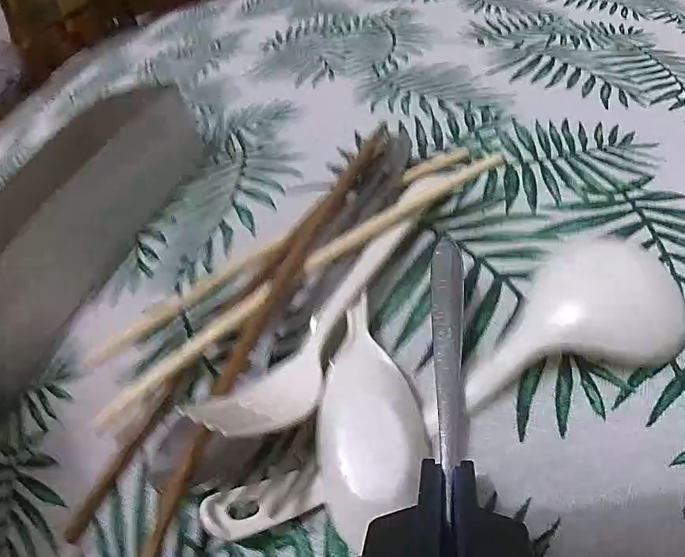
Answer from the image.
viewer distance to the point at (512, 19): 0.367 meters
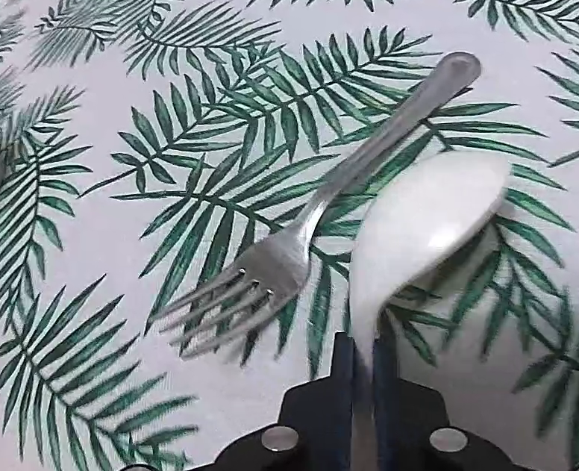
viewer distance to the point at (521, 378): 0.119 meters
